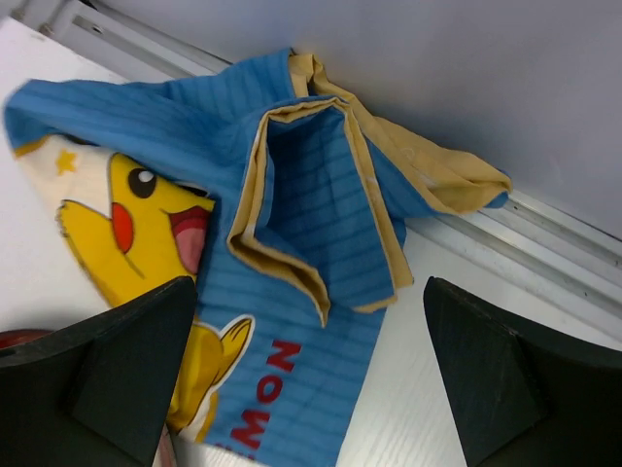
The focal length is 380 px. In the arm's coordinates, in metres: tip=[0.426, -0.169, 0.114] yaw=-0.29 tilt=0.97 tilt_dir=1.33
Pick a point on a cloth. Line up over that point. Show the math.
Cloth: pixel (314, 180)
Where the gripper would land: (319, 282)
Error right in the picture ~ -0.003 m
Error up in the picture ~ 0.063 m
Picture right, in the arm's axes = (cos(yaw), sin(yaw)) = (cos(-0.29), sin(-0.29)) = (0.958, -0.286)
Picture up, in the arm's axes = (-sin(yaw), cos(yaw)) = (0.286, 0.958)
Move = error right * picture right + error up * picture up = -0.003 * (0.958, -0.286) + 0.063 * (0.286, 0.958) = (0.015, 0.061) m
Goal = tip + move = (0.426, -0.169) + (0.015, 0.061) = (0.441, -0.108) m
Distance to move = sqrt(0.015**2 + 0.061**2) = 0.063 m
Lined up before moving (within 0.02 m)? 0.063 >= 0.02, so no
